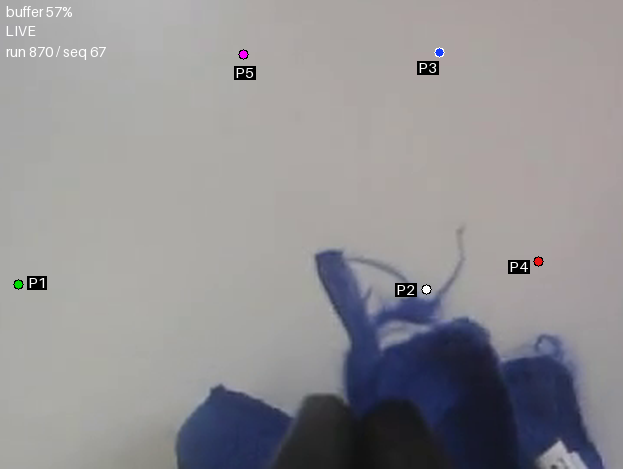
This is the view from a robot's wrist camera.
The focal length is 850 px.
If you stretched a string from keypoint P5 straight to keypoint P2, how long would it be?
It's about 8.6 cm.
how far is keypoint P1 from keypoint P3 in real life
Around 13.0 cm.
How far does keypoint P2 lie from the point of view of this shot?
Estimated at 21.5 cm.
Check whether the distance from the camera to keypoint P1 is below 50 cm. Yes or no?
Yes
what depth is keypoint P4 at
Its depth is about 21.3 cm.
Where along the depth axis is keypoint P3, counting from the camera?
Maybe 23.4 cm.
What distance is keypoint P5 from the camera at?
Roughly 24.4 cm from the viewpoint.
